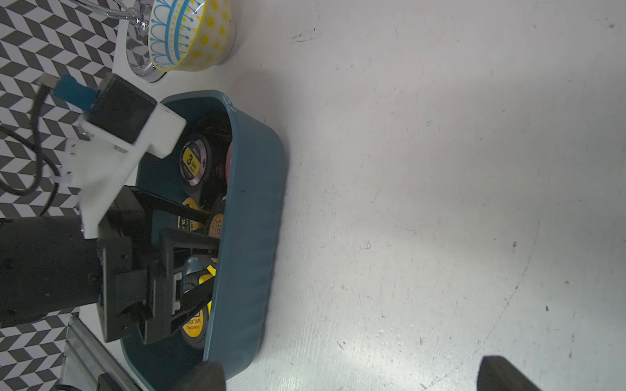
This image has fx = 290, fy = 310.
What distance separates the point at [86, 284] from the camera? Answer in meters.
Somewhere near 0.198 meters.
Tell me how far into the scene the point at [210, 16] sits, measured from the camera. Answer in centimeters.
Somewhere near 28.7 centimeters.
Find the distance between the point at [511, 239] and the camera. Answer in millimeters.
About 157 millimeters from the camera.
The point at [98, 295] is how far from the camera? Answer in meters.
It's about 0.205 meters away.
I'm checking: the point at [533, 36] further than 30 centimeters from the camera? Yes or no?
no
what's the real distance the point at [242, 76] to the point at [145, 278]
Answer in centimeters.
Best guess: 21.3 centimeters.
